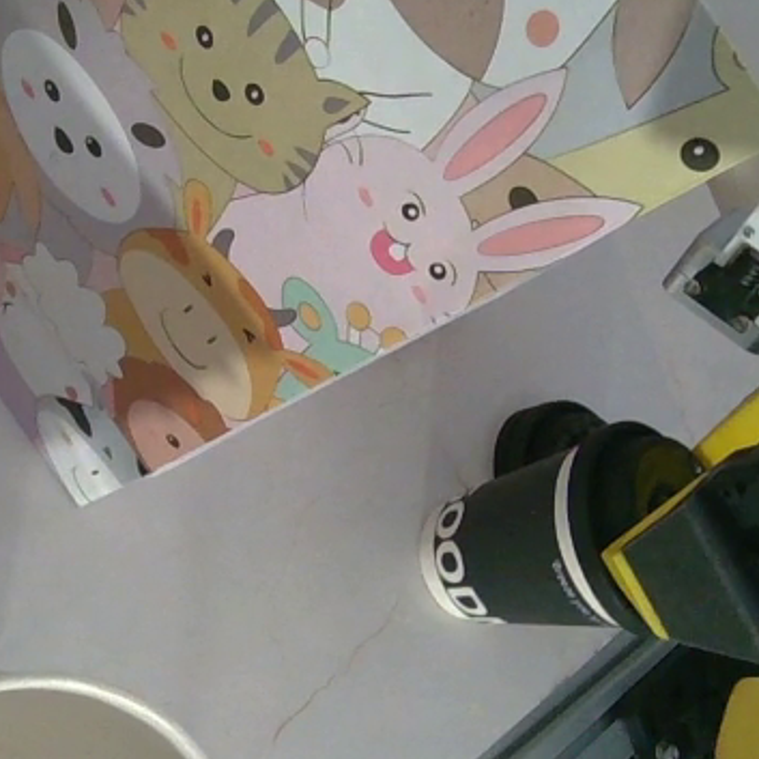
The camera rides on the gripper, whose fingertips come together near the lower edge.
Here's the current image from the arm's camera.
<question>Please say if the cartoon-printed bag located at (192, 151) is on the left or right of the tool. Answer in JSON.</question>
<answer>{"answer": "left"}</answer>
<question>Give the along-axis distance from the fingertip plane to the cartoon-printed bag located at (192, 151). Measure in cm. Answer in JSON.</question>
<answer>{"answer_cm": 12.1}</answer>
